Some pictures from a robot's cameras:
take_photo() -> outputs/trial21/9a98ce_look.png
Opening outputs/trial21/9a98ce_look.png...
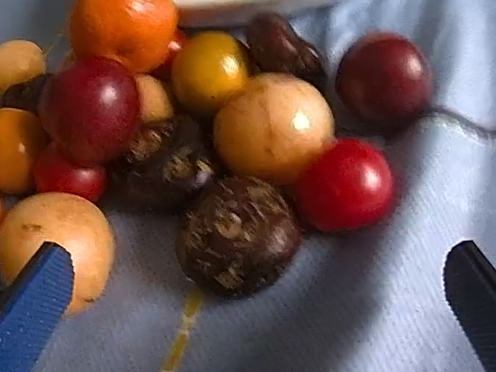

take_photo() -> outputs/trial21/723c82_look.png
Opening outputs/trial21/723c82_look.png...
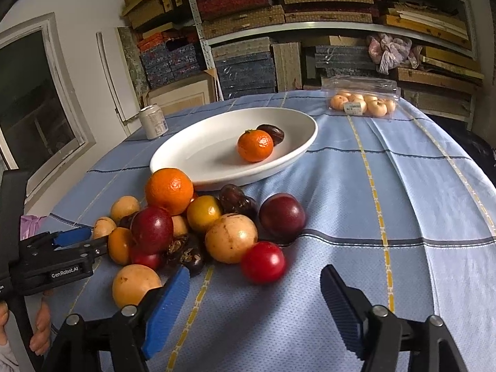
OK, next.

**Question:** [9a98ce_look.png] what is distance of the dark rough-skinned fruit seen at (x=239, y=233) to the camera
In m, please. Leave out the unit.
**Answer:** 0.140

